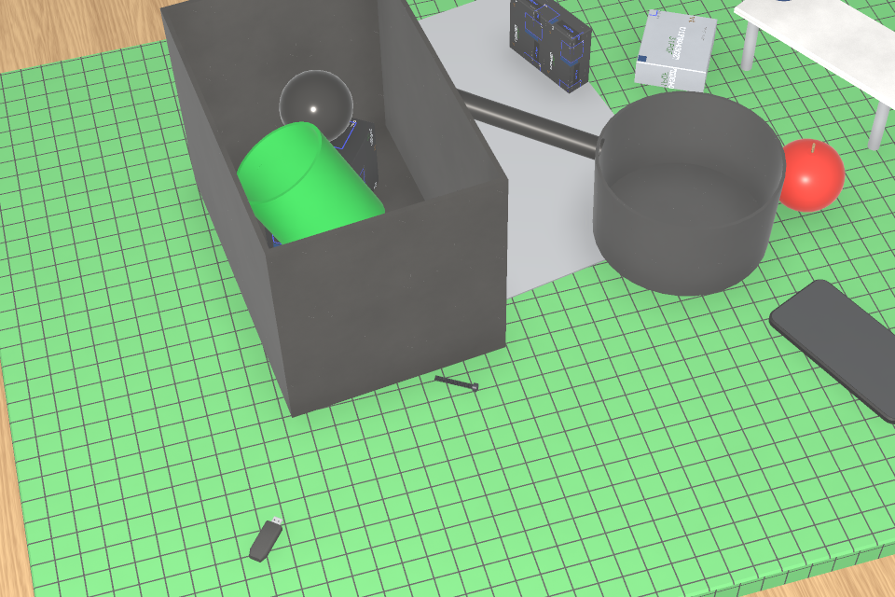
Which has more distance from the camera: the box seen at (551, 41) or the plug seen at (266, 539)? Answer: box
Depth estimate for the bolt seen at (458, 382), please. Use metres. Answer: 1.43
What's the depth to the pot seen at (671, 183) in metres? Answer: 1.57
